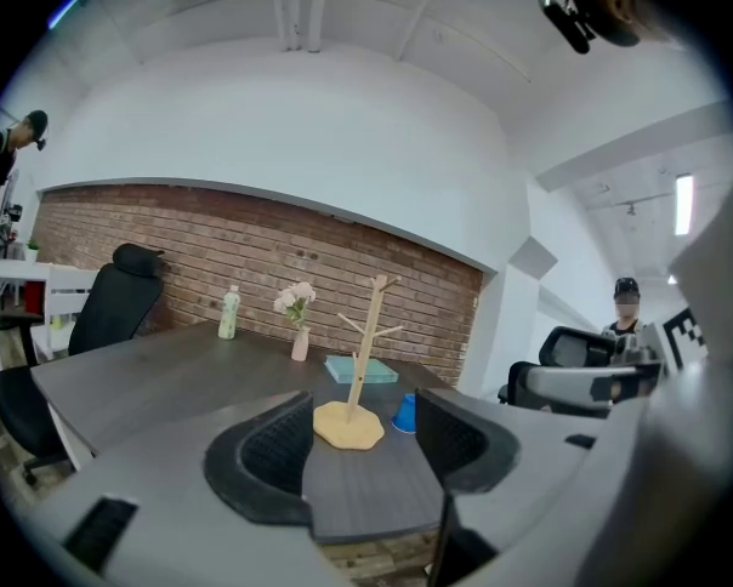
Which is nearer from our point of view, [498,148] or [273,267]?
[273,267]

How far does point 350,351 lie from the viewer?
3.032 feet

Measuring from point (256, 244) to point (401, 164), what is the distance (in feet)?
2.82

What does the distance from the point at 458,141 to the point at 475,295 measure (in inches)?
41.65

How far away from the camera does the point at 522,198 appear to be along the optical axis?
86.7 centimetres

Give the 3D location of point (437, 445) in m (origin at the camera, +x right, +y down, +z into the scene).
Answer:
(0.033, 0.071, 0.067)

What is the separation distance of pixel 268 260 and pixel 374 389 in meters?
0.76

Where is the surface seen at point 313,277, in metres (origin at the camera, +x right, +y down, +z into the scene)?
(-0.264, -0.083, 0.890)

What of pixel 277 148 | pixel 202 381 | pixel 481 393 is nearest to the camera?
pixel 202 381

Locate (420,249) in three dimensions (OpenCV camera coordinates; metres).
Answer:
(0.312, -0.258, 1.023)

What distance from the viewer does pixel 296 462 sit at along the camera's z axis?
0.195 feet

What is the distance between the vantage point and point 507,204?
983mm

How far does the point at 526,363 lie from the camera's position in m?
0.50

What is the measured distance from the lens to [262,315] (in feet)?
2.72

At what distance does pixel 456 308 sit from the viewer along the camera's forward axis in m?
1.08

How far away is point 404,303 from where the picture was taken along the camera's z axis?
997 mm

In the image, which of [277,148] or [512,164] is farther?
[512,164]

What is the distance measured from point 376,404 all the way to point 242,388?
0.36 m

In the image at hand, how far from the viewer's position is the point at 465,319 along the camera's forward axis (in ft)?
3.58

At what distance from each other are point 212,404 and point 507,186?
70.48 inches

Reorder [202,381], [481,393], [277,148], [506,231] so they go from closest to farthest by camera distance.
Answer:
1. [202,381]
2. [277,148]
3. [481,393]
4. [506,231]

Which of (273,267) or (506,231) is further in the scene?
(506,231)

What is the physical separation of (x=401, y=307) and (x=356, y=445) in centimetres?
76.7
